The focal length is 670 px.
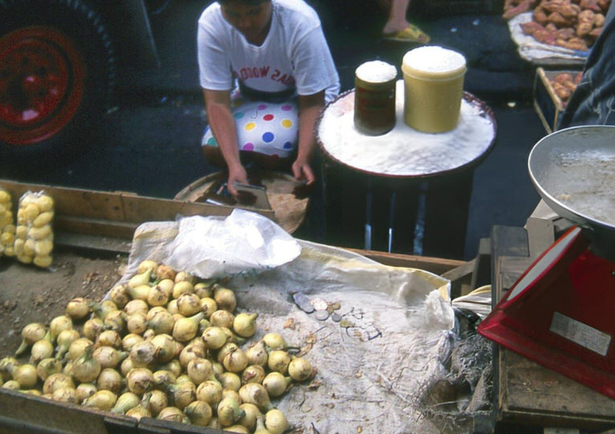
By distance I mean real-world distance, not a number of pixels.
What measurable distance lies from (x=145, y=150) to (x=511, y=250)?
2.85m

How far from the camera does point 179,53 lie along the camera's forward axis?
17.4 feet

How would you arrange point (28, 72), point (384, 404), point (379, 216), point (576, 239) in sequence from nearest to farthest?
point (576, 239)
point (384, 404)
point (379, 216)
point (28, 72)

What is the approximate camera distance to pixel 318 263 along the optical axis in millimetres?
2711

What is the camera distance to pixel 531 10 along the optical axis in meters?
4.99

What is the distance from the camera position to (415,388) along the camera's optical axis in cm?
235

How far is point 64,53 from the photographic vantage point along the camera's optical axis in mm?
3926

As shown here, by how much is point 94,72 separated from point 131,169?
26.1 inches

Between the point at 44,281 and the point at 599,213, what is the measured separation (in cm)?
228

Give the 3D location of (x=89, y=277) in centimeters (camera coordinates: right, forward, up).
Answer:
(-96, 290, -27)

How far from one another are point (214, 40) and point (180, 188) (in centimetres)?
121

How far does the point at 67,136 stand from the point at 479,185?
2534 millimetres

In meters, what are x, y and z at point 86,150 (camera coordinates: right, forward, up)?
(-1.48, 4.35, 0.44)

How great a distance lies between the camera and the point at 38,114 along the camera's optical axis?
13.0 ft

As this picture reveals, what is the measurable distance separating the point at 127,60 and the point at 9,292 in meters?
2.72

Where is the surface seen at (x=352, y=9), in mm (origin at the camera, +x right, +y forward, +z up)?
(390, 5750, 1805)

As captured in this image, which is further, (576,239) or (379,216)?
(379,216)

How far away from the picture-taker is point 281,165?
3.37 meters

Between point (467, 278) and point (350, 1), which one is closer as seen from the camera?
point (467, 278)

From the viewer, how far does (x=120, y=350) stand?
8.16ft

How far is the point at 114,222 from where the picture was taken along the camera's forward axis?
298cm

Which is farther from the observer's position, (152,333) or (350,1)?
(350,1)

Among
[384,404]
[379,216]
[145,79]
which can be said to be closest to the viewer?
[384,404]
